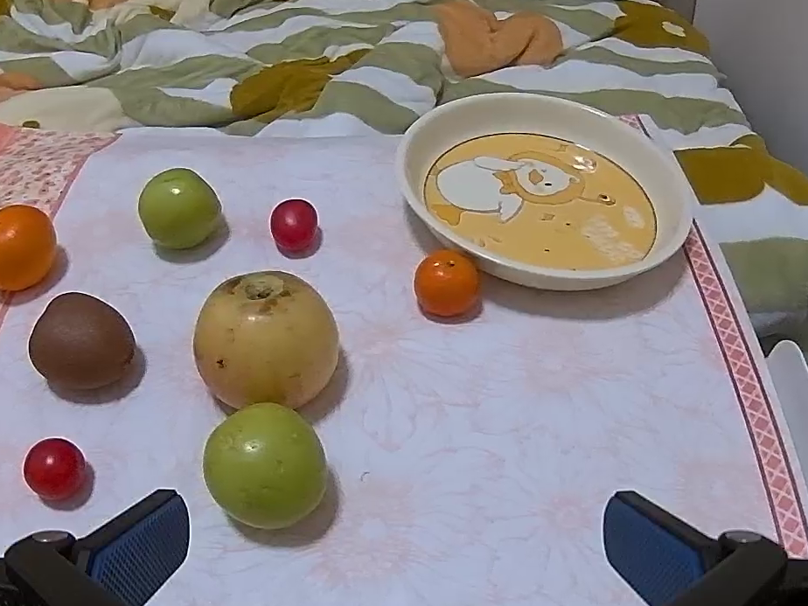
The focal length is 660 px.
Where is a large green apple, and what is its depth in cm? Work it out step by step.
Position in the image: (262, 461)
Opposite edges: (234, 414), (296, 521)
Size in the image = √((296 − 234)² + (521 − 414)²) = 124 px
Physical size ≈ 5.3 cm
Distance from the camera = focal length × physical size ÷ size in the image = 660 × 5.3 ÷ 124 = 28.2 cm
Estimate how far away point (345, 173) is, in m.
0.46
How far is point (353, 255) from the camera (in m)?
0.41
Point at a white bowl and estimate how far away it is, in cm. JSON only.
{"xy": [501, 114], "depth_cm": 47.7}
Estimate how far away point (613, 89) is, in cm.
88.5
